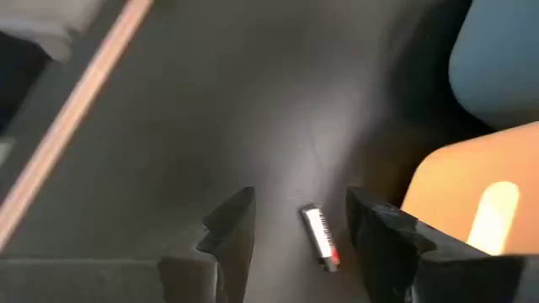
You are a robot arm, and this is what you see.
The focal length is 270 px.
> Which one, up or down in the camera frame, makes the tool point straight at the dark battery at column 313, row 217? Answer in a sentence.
In this camera frame, the fingers aim at the dark battery at column 313, row 217 once they move down.
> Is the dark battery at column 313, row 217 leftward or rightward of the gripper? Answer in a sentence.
Measured against the claw, the dark battery at column 313, row 217 lies right.
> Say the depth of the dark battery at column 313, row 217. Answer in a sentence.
The camera is separated from the dark battery at column 313, row 217 by 8.3 inches.
